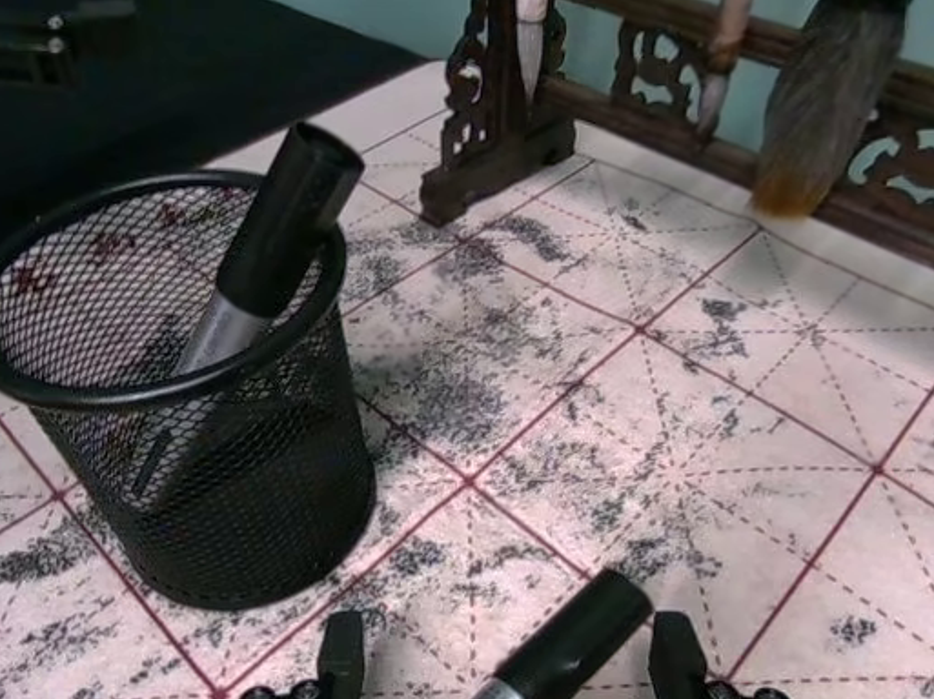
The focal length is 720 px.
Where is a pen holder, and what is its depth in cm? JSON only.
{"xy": [170, 410], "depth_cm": 15.6}
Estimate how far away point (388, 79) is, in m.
0.46
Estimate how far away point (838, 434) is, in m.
0.26
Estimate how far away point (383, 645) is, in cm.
21.0
